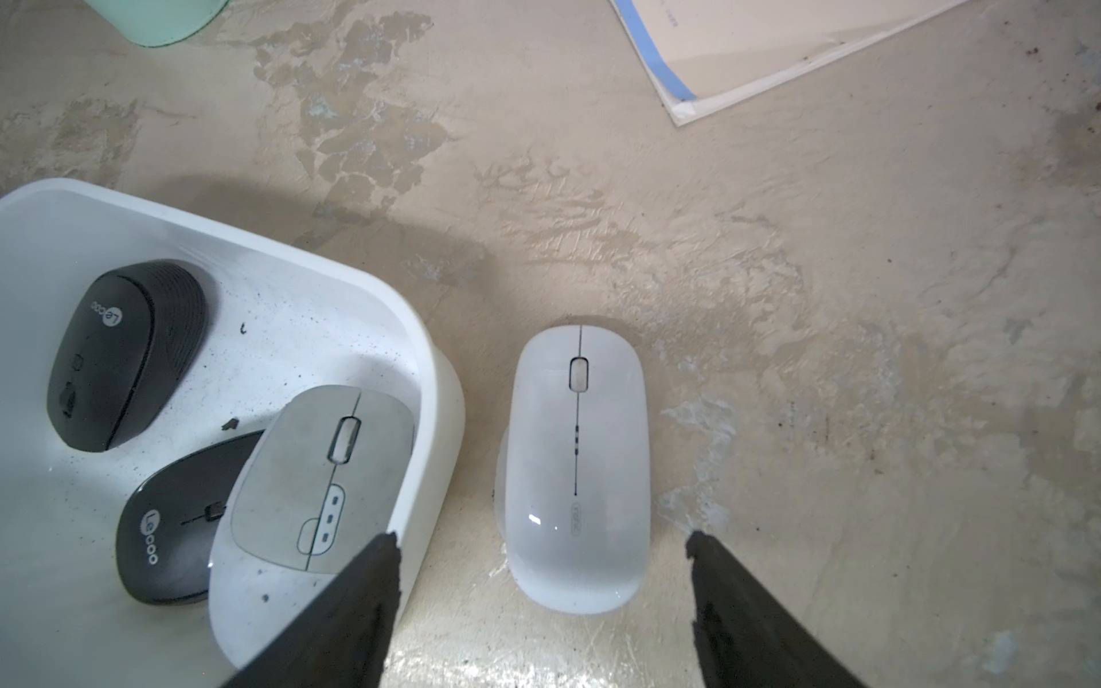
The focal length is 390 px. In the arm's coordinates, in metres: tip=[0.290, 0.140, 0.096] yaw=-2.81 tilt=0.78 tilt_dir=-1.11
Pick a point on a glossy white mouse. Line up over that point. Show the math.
Glossy white mouse: pixel (575, 453)
Where the gripper would land: (564, 531)
Gap right in the picture ~ 0.005 m
Gap up in the picture ~ 0.027 m
Picture right, in the arm's axes = (cos(yaw), sin(yaw)) = (cos(-2.81), sin(-2.81)) = (-0.946, -0.326)
Picture up, in the arm's axes = (-sin(yaw), cos(yaw)) = (0.326, -0.946)
Move = gap right * picture right + gap up * picture up = 0.005 * (-0.946, -0.326) + 0.027 * (0.326, -0.946) = (0.004, -0.027) m
Target = tip + move = (0.290, 0.140) + (0.004, -0.027) = (0.294, 0.113) m
Length of the move = sqrt(0.004**2 + (-0.027)**2) = 0.027 m
Lined up before moving (within 0.02 m)? 0.027 >= 0.02, so no
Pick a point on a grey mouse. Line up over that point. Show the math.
Grey mouse: pixel (321, 470)
Where the gripper would land: (564, 531)
Gap right in the picture ~ -0.096 m
Gap up in the picture ~ 0.020 m
Picture right, in the arm's axes = (cos(yaw), sin(yaw)) = (cos(-2.81), sin(-2.81)) = (-0.946, -0.326)
Picture up, in the arm's axes = (-sin(yaw), cos(yaw)) = (0.326, -0.946)
Move = gap right * picture right + gap up * picture up = -0.096 * (-0.946, -0.326) + 0.020 * (0.326, -0.946) = (0.097, 0.012) m
Target = tip + move = (0.290, 0.140) + (0.097, 0.012) = (0.387, 0.152) m
Length of the move = sqrt(0.097**2 + 0.012**2) = 0.098 m
Lined up before moving (within 0.02 m)? 0.098 >= 0.02, so no
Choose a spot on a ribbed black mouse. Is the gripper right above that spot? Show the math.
Ribbed black mouse: pixel (125, 351)
Where the gripper would land: (564, 531)
Gap right in the picture ~ -0.216 m
Gap up in the picture ~ 0.071 m
Picture right, in the arm's axes = (cos(yaw), sin(yaw)) = (cos(-2.81), sin(-2.81)) = (-0.946, -0.326)
Picture up, in the arm's axes = (-sin(yaw), cos(yaw)) = (0.326, -0.946)
Move = gap right * picture right + gap up * picture up = -0.216 * (-0.946, -0.326) + 0.071 * (0.326, -0.946) = (0.227, 0.003) m
Target = tip + move = (0.290, 0.140) + (0.227, 0.003) = (0.517, 0.143) m
Length of the move = sqrt(0.227**2 + 0.003**2) = 0.227 m
Lined up (within 0.02 m)? 0.227 >= 0.02, so no
